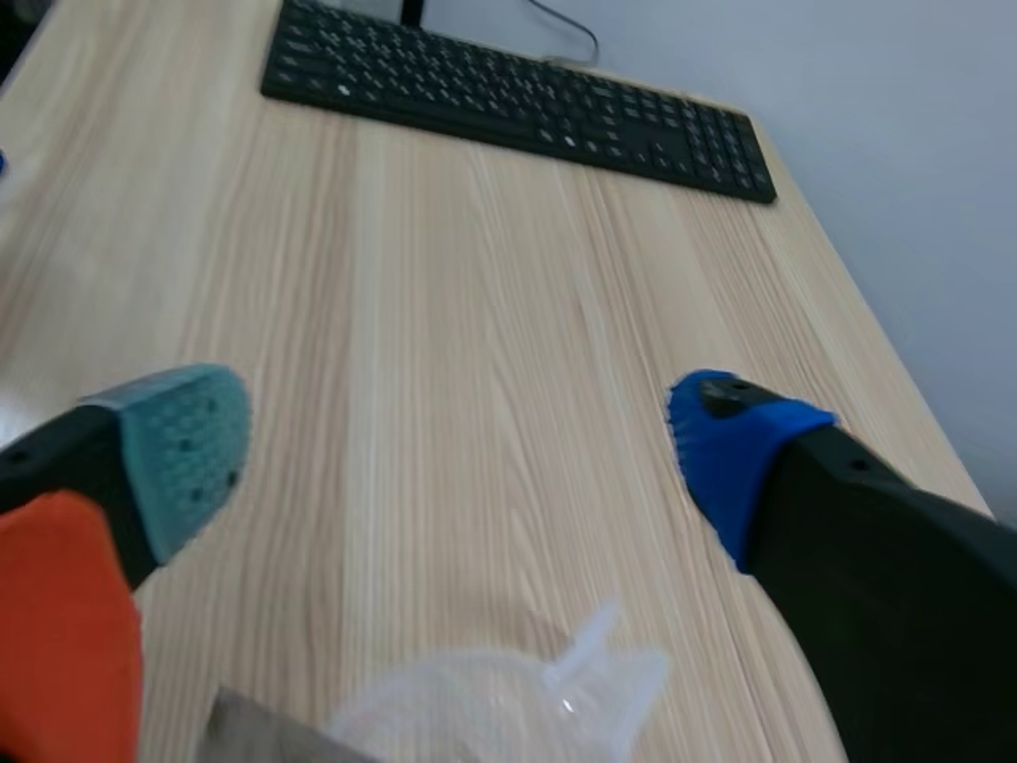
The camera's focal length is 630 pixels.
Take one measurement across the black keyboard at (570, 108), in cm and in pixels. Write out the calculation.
True size: about 40.9 cm
Endpoints: (270, 44), (759, 149)
Apparent size = sqrt((759 - 270)^2 + (149 - 44)^2) = 500 px
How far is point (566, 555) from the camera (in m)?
0.288
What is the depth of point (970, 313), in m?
0.609
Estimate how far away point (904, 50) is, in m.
0.531
